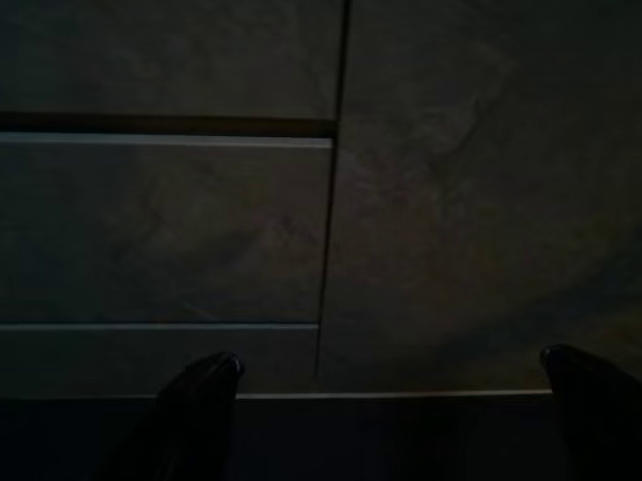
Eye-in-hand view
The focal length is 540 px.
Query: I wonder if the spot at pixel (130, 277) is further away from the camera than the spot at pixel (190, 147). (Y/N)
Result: Y
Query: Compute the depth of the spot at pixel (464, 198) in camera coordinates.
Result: 13.0 inches
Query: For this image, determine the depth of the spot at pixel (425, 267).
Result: 15.3 inches
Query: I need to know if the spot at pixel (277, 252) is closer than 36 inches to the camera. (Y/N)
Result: Y
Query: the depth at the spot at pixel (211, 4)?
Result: 9.2 inches
